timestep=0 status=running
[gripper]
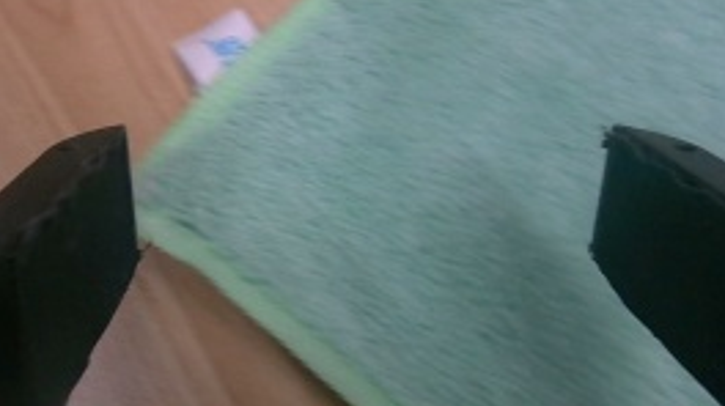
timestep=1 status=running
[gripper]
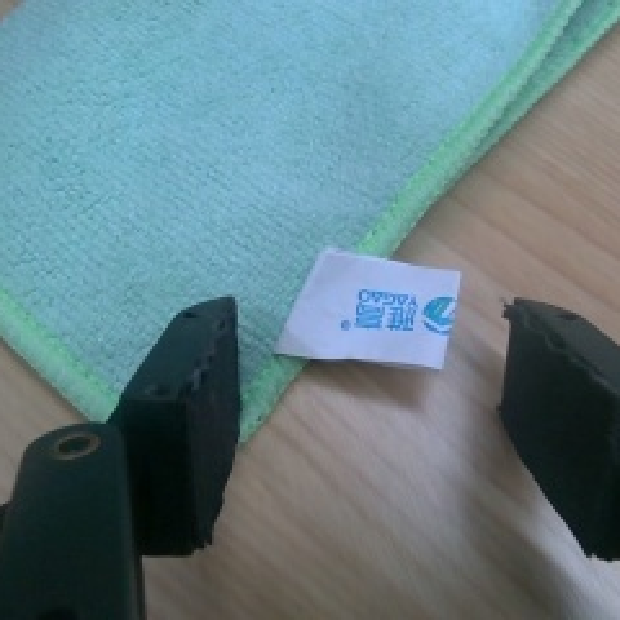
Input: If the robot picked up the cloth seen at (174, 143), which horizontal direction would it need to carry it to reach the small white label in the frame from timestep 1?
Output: right
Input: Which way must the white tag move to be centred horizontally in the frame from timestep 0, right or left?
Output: right
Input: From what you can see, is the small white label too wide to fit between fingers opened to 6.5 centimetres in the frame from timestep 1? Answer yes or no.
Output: no
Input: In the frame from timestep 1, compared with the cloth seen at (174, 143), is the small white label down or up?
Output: down
